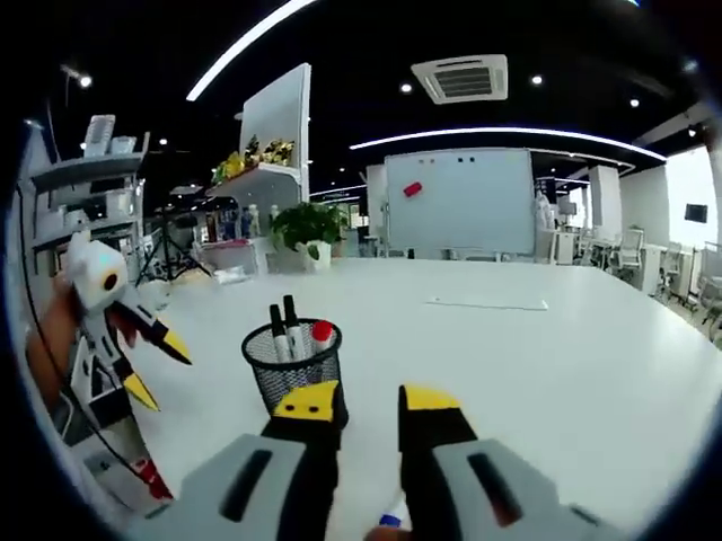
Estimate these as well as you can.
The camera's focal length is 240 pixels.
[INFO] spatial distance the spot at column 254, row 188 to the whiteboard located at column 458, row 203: 1223 mm
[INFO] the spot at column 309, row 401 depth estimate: 80 mm
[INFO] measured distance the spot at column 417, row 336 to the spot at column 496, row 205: 1083 mm
